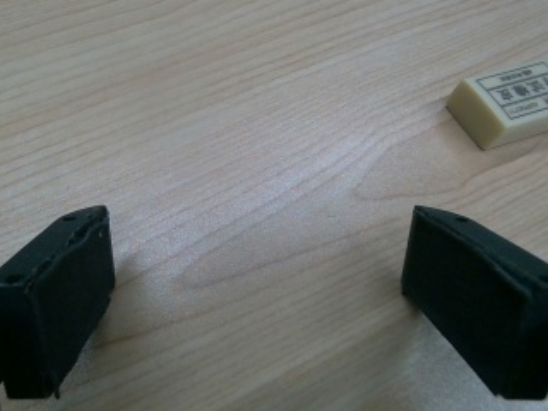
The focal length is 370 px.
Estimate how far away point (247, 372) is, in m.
0.092
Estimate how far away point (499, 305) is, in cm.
6.3
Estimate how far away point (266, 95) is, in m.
0.135
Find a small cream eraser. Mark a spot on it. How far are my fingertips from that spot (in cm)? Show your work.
Where the fingertips would meet: pixel (254, 230), depth: about 11.4 cm
Small cream eraser: pixel (509, 105), depth: about 11.5 cm
Forward = object depth - fingertip depth = 11.5 - 11.4 = 0.1 cm
Right of the fingertips: about 8.0 cm
Down from the fingertips: about -3.9 cm
Distance = sqrt(forward^2 + right^2 + down^2) = sqrt(0.1^2 + 8.0^2 + (-3.9)^2) = 8.9 cm
